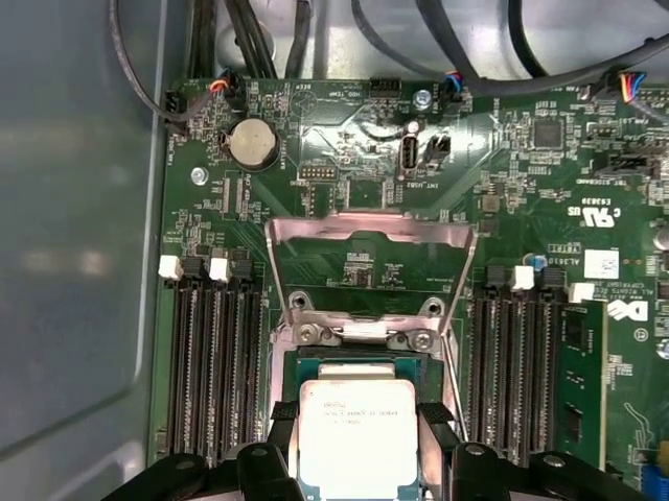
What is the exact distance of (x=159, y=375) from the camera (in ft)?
0.574

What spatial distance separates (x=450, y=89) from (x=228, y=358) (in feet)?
0.459

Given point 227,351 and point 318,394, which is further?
point 227,351

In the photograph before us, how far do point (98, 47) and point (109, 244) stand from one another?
68mm

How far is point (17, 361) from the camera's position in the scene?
0.112 meters

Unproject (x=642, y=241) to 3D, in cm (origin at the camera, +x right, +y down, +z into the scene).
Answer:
(12.4, -0.6, 16.5)

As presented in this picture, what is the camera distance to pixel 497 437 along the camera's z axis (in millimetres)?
164

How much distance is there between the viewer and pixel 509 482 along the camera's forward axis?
3.88 inches

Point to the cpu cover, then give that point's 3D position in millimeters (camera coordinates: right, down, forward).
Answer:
[366, 224], at (13, -13, 173)

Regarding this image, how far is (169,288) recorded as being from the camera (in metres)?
0.170

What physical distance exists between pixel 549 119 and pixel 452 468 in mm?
143

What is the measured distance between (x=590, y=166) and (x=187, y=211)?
0.558 feet

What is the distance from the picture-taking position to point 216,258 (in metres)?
0.160

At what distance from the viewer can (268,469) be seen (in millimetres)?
96

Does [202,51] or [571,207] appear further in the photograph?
[202,51]

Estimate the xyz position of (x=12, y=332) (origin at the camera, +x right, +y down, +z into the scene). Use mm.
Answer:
(-86, 21, 109)

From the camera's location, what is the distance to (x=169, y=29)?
0.182 m

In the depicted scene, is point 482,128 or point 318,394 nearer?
point 318,394
